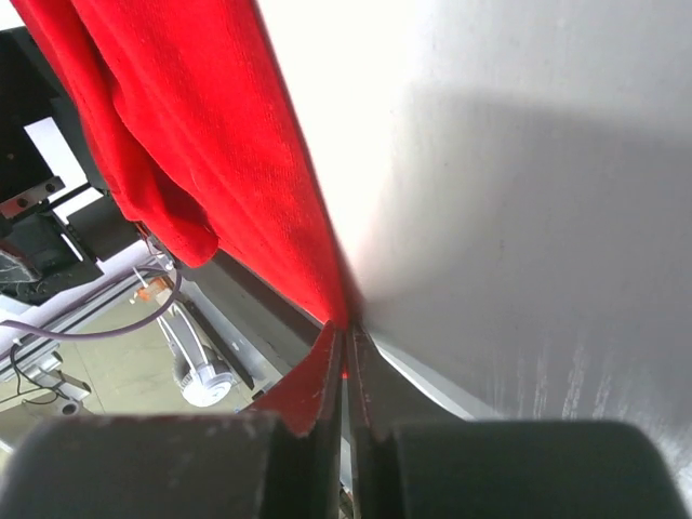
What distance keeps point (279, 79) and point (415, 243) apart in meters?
0.045

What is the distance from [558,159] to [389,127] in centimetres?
2.9

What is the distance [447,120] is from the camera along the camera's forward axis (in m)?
0.062

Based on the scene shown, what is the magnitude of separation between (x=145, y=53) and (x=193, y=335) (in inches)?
29.19

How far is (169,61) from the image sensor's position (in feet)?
0.293

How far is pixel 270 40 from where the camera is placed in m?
0.081

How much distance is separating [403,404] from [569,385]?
3.1 centimetres

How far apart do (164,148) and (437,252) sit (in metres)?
0.105

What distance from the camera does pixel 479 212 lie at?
0.226 feet

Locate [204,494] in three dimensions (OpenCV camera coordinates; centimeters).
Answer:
(-1.1, 1.7, 3.1)

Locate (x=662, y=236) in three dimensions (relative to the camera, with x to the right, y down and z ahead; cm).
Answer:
(3.7, -0.3, 4.9)

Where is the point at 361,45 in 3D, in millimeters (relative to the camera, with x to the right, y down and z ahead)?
(2, -34, 65)

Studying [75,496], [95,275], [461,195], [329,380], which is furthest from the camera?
[95,275]

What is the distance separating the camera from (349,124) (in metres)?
0.080

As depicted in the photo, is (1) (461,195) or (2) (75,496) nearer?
(2) (75,496)

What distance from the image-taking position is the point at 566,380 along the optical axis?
0.078 meters

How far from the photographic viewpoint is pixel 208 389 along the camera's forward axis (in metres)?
0.815

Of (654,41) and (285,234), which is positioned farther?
(285,234)

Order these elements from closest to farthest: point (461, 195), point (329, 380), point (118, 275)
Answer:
point (461, 195) → point (329, 380) → point (118, 275)

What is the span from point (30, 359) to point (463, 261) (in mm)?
919

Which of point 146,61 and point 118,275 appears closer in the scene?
point 146,61

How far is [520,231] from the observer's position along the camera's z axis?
0.213 feet

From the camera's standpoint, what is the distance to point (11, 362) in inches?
28.99
